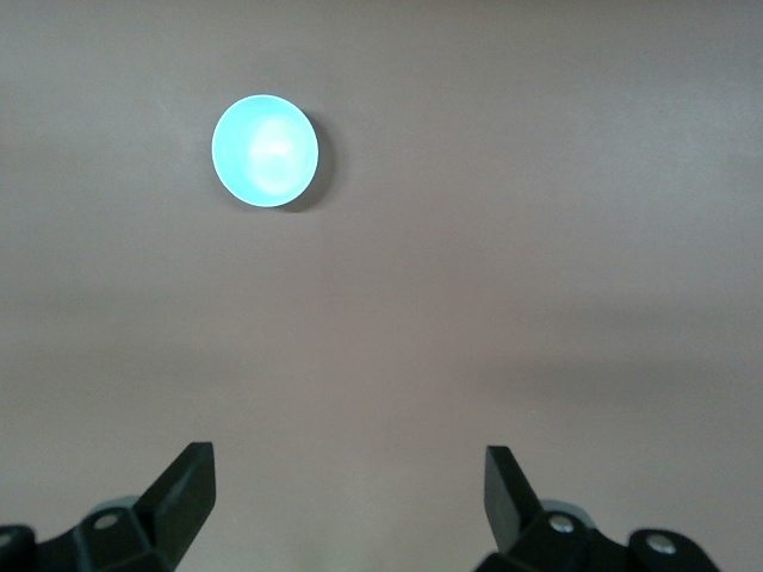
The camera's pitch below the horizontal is 79°.
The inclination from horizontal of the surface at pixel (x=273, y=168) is 0°.
